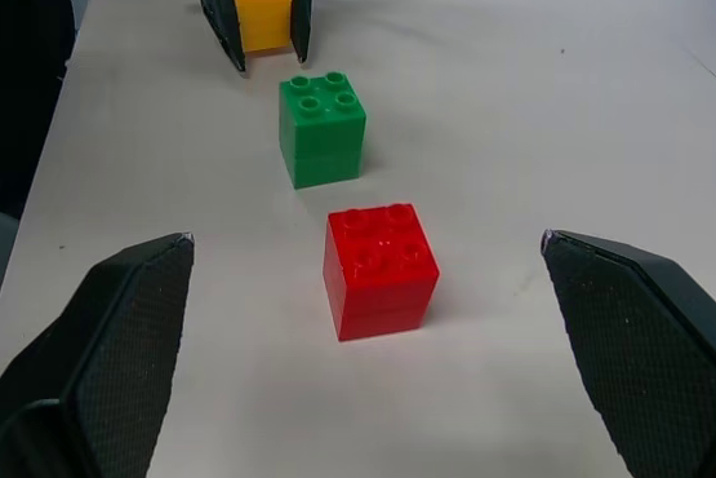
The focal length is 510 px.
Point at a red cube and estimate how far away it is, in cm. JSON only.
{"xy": [379, 270], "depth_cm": 15.0}
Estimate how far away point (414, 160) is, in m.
0.235
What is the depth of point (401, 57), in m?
0.288
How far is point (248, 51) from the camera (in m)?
0.284
